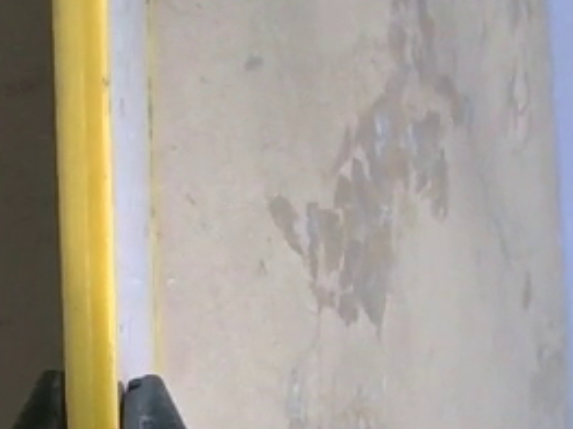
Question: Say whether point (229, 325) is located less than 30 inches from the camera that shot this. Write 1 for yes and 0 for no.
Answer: 1

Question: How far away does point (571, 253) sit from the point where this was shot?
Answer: Roughly 27.9 inches

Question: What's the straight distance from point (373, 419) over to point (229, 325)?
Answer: Roughly 5.4 inches

